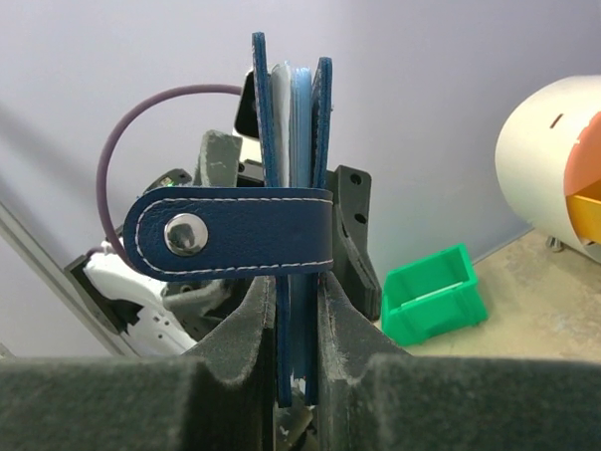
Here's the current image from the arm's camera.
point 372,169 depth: 781 mm
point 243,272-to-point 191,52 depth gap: 583 mm
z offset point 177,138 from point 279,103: 600 mm
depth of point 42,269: 736 mm
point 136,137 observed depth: 710 mm
